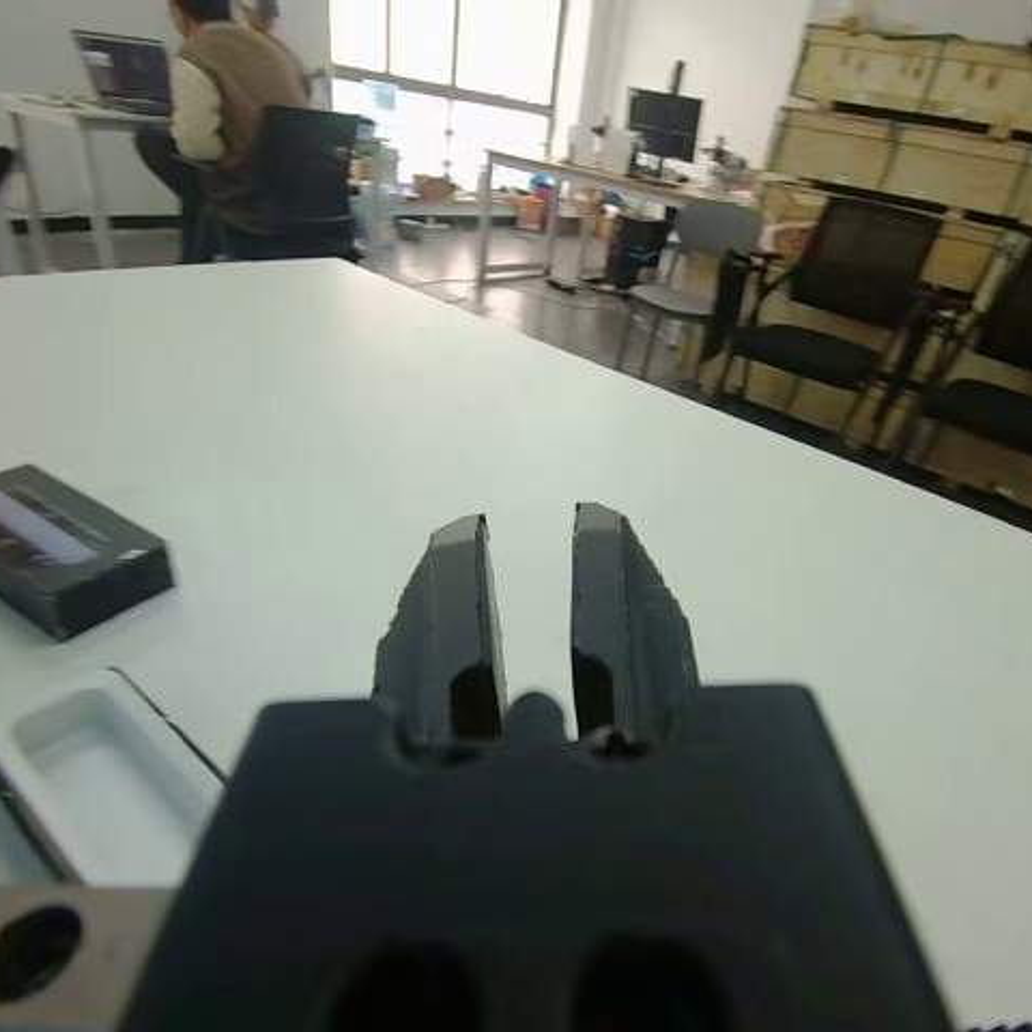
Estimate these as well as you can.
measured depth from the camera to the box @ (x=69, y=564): 27 centimeters.
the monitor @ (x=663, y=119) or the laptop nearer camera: The laptop.
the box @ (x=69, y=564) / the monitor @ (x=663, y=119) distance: 396 centimeters.
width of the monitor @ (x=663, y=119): 37 centimeters.
